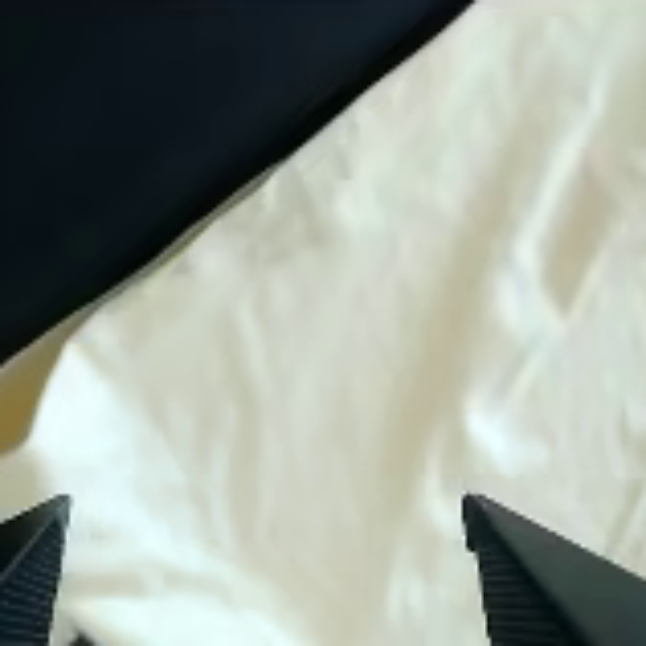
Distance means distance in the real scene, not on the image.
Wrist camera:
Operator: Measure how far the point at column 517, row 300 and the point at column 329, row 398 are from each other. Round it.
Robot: 8 cm.
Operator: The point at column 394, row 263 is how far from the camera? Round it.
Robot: 29 cm.
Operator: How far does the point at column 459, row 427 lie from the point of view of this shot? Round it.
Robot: 34 cm.
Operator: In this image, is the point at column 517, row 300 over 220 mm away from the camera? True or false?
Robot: True.
